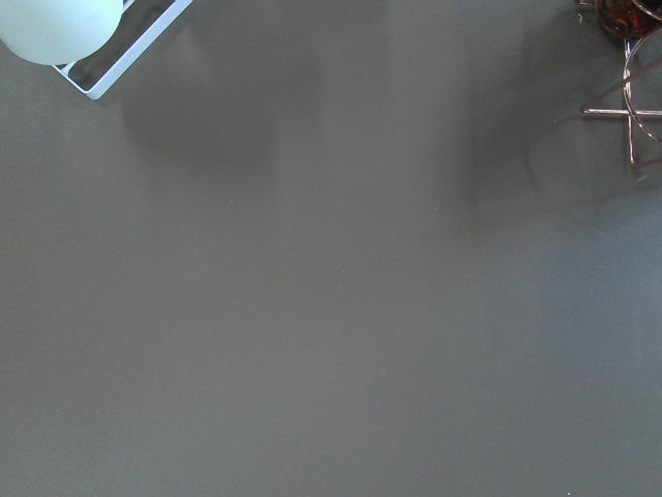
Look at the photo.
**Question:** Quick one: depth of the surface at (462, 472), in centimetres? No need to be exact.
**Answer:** 36 cm

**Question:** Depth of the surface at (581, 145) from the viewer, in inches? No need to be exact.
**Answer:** 15 in

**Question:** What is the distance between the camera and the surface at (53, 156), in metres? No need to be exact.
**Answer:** 0.35 m

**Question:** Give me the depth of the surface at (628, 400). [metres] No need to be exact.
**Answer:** 0.37 m

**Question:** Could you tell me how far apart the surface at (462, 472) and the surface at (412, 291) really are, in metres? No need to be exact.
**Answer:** 0.14 m

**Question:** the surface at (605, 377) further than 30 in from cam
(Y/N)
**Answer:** N

